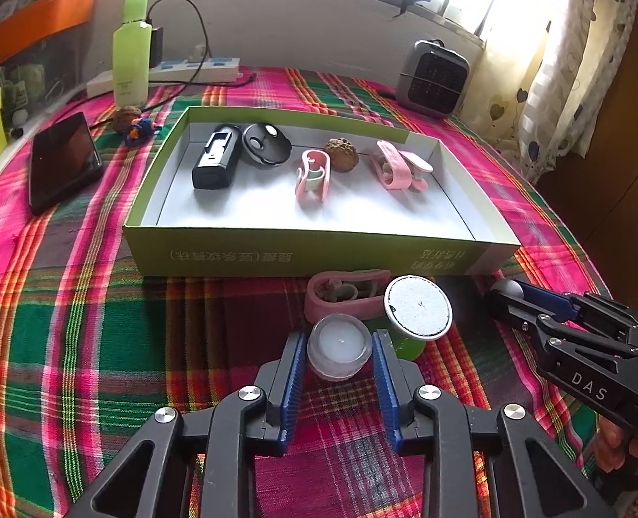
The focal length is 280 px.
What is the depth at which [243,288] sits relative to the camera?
0.14 m

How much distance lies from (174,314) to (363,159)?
20.4 cm

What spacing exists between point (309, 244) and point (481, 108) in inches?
29.52

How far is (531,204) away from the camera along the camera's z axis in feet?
1.02

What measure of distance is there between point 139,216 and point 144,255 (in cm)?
2.1

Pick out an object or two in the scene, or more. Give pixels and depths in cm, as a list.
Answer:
- green box (320, 255): 13.9 cm

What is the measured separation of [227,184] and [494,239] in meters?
0.20

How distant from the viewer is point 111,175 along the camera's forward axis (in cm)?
17.6

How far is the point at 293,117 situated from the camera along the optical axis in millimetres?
218

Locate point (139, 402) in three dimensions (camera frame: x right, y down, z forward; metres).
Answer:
(-0.079, 0.061, 0.094)

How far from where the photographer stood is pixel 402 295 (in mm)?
121

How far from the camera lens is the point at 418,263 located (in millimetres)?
157

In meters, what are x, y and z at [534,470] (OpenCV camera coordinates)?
(0.054, 0.055, 0.041)

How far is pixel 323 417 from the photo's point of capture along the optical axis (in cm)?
10.9

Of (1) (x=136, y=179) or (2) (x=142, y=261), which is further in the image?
(1) (x=136, y=179)

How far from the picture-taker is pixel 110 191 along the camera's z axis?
6.49 inches

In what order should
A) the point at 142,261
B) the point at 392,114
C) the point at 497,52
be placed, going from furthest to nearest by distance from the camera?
the point at 497,52 → the point at 392,114 → the point at 142,261

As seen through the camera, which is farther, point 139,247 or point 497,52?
point 497,52
